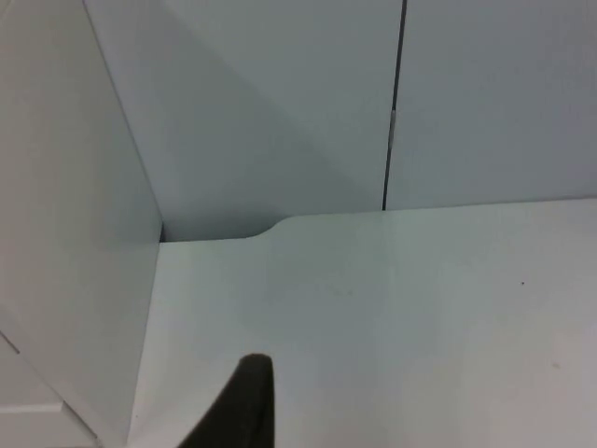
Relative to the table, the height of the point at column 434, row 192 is 25 mm.
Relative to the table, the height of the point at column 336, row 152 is 94 mm.
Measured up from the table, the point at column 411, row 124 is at 125 mm.
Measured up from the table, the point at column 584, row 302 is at 0 mm.
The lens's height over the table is 483 mm.
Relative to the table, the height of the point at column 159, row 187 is 59 mm.
